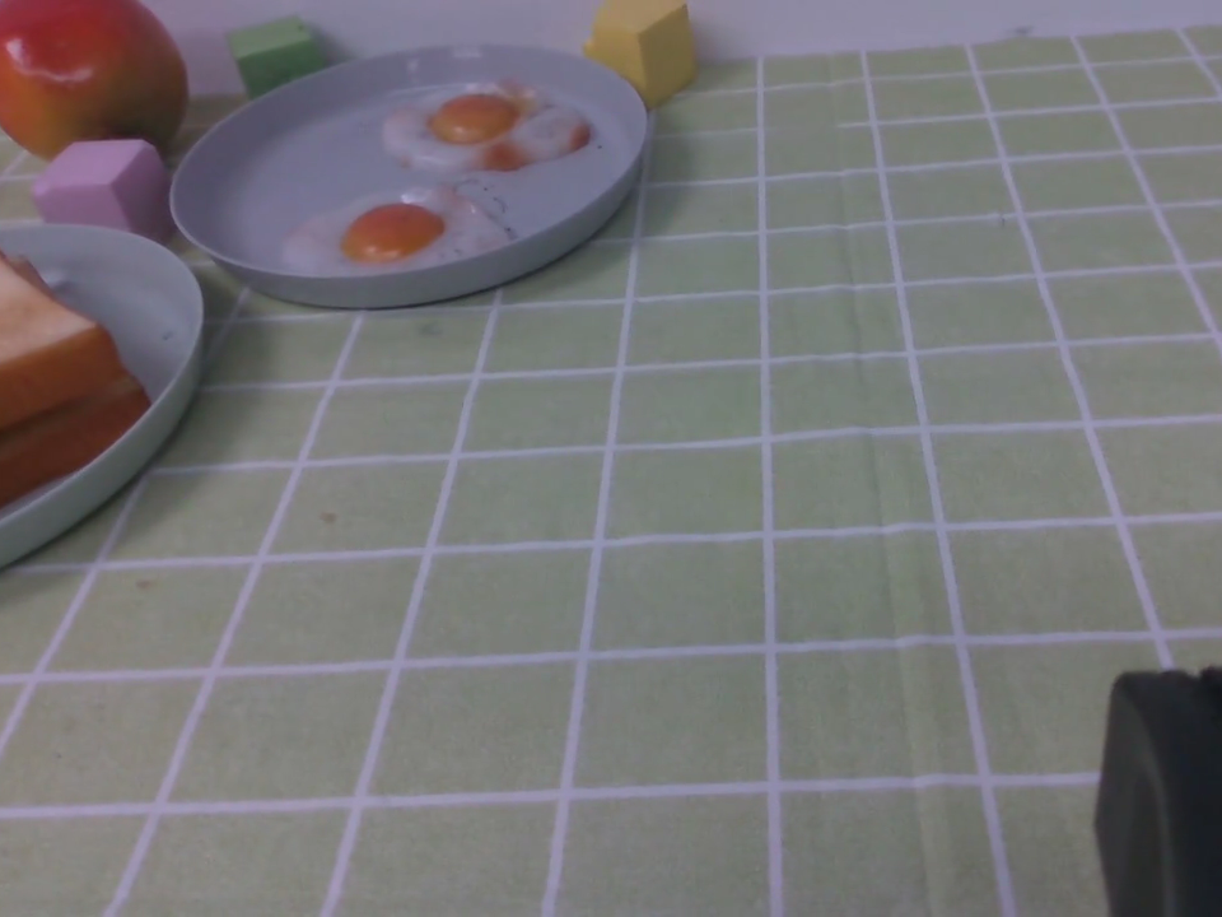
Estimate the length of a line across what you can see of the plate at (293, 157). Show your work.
Actual size ≈ 18.2 cm
Opposite edges: (178, 224), (647, 131)
Size in the image = √((647 − 178)² + (224 − 131)²) = 478 px
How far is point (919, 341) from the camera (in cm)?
37.8
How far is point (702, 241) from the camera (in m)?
0.43
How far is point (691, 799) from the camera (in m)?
0.26
